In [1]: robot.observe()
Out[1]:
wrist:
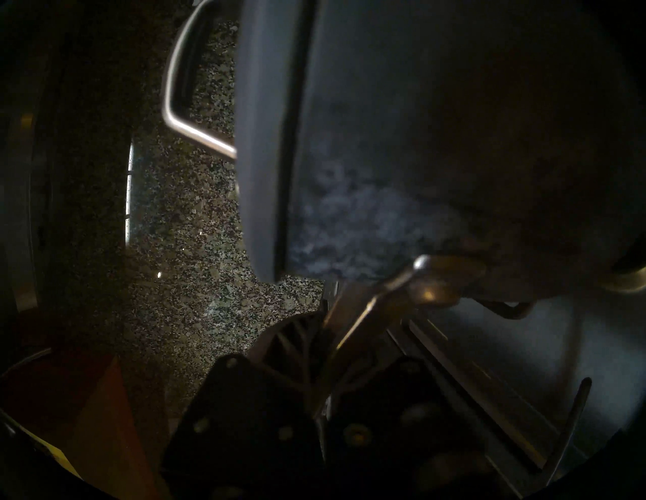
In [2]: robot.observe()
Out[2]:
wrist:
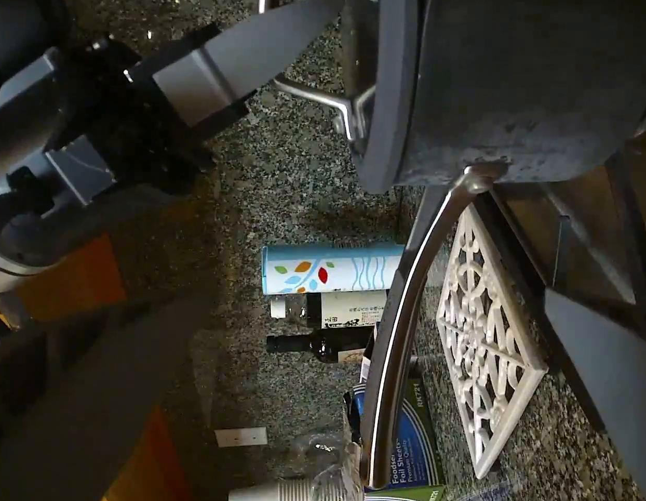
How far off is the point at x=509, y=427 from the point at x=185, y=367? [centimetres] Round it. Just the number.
76
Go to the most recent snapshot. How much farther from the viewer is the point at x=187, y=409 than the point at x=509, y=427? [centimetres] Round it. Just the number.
73
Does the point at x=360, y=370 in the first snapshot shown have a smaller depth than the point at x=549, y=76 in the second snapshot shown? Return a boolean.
True
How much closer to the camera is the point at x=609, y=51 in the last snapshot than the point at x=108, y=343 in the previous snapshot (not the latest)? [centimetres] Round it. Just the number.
33
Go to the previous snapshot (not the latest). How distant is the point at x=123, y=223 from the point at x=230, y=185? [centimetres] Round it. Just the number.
22
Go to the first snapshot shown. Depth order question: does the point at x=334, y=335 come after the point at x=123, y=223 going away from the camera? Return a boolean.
False
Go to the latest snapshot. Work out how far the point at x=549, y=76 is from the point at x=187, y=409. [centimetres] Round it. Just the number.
109
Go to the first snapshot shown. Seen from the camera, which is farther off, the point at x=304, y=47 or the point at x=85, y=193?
point at x=85, y=193
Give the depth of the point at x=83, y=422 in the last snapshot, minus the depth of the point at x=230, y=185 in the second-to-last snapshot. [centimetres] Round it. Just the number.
-36
